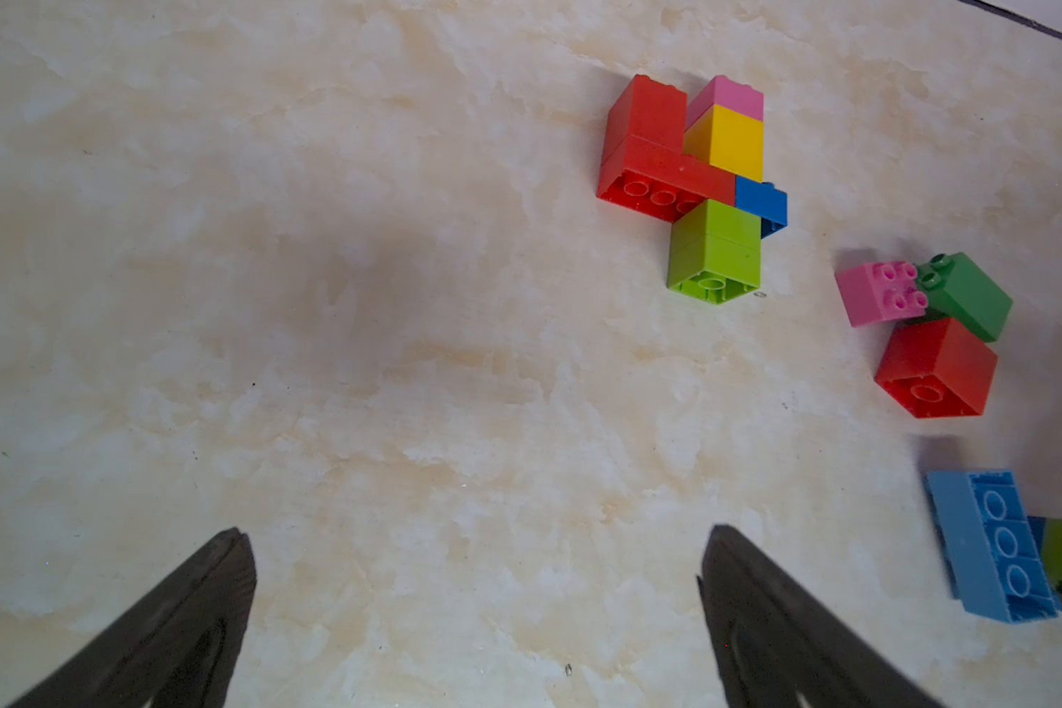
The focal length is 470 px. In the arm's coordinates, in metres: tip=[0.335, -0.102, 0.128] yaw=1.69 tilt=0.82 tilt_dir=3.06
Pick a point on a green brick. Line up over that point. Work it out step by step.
Green brick: pixel (964, 293)
Where the gripper would land: (414, 509)
Gap right in the image ≈ 0.302 m
Gap up in the image ≈ 0.100 m
Image right, in the arm's axes = (cos(yaw), sin(yaw)) = (cos(1.69), sin(1.69)) = (-0.119, 0.993)
Image up, in the arm's axes = (-sin(yaw), cos(yaw)) = (-0.993, -0.119)
Move = gap right × image right + gap up × image up = 0.302 × (-0.119, 0.993) + 0.100 × (-0.993, -0.119) = (-0.135, 0.288) m
Target = tip + move = (0.335, -0.102) + (-0.135, 0.288) = (0.200, 0.186) m
Length of the move = √((-0.135)² + 0.288²) = 0.318 m
Lined up before moving (within 0.02 m)? 0.318 ≥ 0.02, so no
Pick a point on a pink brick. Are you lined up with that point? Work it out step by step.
Pink brick: pixel (880, 293)
Where the gripper would land: (414, 509)
Gap right in the image ≈ 0.258 m
Gap up in the image ≈ 0.101 m
Image right, in the arm's axes = (cos(yaw), sin(yaw)) = (cos(1.69), sin(1.69)) = (-0.119, 0.993)
Image up, in the arm's axes = (-sin(yaw), cos(yaw)) = (-0.993, -0.119)
Move = gap right × image right + gap up × image up = 0.258 × (-0.119, 0.993) + 0.101 × (-0.993, -0.119) = (-0.131, 0.244) m
Target = tip + move = (0.335, -0.102) + (-0.131, 0.244) = (0.204, 0.142) m
Length of the move = √((-0.131)² + 0.244²) = 0.277 m
Lined up (within 0.02 m)? 0.277 ≥ 0.02, so no
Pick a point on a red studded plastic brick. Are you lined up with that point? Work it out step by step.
Red studded plastic brick: pixel (936, 372)
Where the gripper would land: (414, 509)
Gap right in the image ≈ 0.267 m
Gap up in the image ≈ 0.058 m
Image right, in the arm's axes = (cos(yaw), sin(yaw)) = (cos(1.69), sin(1.69)) = (-0.119, 0.993)
Image up, in the arm's axes = (-sin(yaw), cos(yaw)) = (-0.993, -0.119)
Move = gap right × image right + gap up × image up = 0.267 × (-0.119, 0.993) + 0.058 × (-0.993, -0.119) = (-0.089, 0.258) m
Target = tip + move = (0.335, -0.102) + (-0.089, 0.258) = (0.246, 0.156) m
Length of the move = √((-0.089)² + 0.258²) = 0.273 m
Lined up (within 0.02 m)? 0.273 ≥ 0.02, so no
